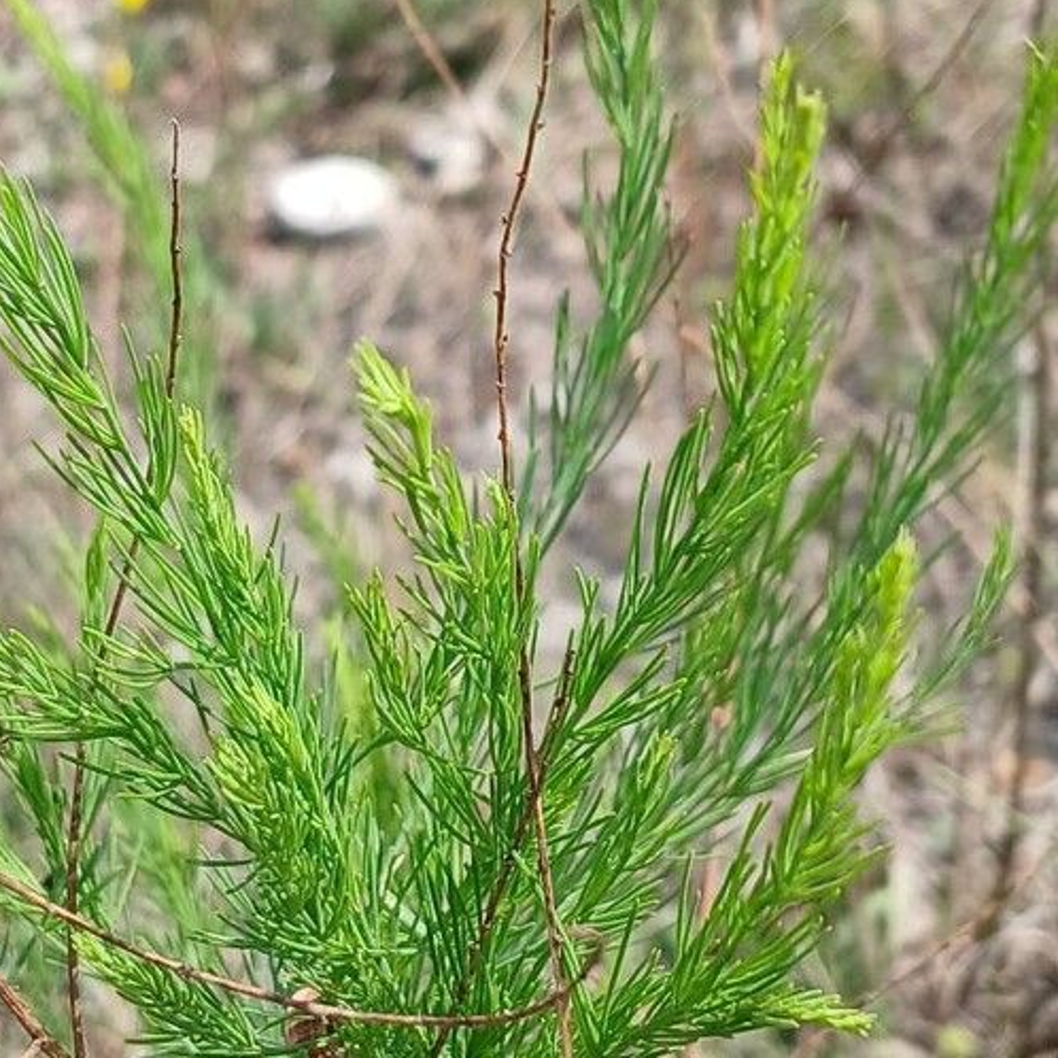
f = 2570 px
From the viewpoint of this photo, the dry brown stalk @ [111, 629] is 56.7 cm away.
